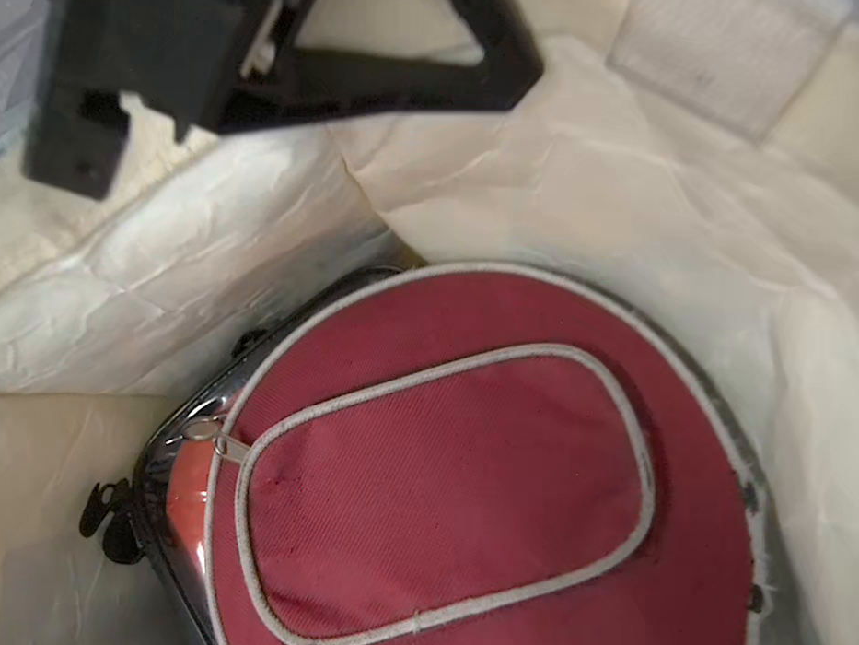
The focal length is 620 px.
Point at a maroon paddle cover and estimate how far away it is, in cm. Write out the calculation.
Location: (479, 545)
Opposite edges: (212, 600), (748, 600)
Apparent size = 748 - 212 = 536 px
Actual size ~ 18.8 cm
Depth = focal length * actual size / apparent size = 620 * 18.8 / 536 = 21.7 cm
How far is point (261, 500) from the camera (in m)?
0.234
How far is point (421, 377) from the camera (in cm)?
23.0
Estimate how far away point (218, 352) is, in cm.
27.3
